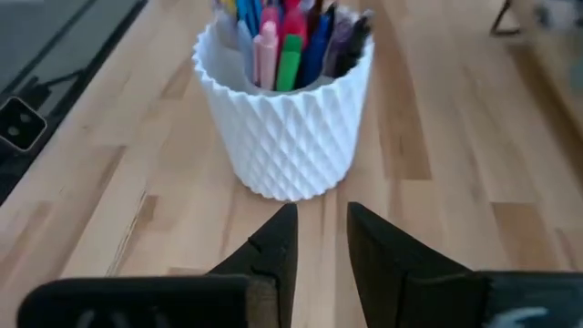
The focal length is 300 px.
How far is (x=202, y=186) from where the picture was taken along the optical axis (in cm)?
27.9

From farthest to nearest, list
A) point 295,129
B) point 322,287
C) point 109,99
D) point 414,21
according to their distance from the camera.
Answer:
point 414,21
point 109,99
point 322,287
point 295,129

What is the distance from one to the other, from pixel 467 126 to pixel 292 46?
0.736 ft

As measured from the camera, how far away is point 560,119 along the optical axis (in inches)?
11.79

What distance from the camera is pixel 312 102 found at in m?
0.168

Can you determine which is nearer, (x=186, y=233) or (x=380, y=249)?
(x=380, y=249)

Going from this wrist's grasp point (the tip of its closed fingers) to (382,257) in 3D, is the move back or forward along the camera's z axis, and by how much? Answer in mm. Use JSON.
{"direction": "back", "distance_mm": 38}

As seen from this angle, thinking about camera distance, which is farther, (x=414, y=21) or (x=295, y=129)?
(x=414, y=21)

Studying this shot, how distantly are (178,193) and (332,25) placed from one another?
0.655ft

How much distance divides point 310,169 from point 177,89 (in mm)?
229

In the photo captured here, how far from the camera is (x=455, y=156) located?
283 mm

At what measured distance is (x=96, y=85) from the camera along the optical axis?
0.373 metres

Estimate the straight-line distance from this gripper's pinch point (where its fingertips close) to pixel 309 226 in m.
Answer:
0.146

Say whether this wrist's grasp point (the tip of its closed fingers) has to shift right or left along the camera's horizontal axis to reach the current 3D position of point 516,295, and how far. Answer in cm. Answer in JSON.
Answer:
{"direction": "right", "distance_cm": 1.6}

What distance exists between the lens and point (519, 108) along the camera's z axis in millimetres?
312

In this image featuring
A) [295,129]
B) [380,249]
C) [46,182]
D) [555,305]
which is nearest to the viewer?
[555,305]

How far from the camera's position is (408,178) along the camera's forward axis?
10.71 inches

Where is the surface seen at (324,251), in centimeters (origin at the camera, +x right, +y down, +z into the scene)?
(2.2, 6.9, 23.9)

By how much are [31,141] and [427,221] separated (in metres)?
0.398

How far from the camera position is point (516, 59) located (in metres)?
0.356

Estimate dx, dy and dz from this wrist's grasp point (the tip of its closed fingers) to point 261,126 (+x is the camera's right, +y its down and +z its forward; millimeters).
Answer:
(-32, -42, 70)

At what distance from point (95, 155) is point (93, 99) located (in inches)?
3.68

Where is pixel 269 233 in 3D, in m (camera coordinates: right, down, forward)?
(-0.007, 0.018, 0.077)

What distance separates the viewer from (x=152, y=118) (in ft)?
1.094

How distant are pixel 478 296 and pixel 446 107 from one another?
32.1 cm

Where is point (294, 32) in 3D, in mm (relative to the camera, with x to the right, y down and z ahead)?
(-2, -78, 173)
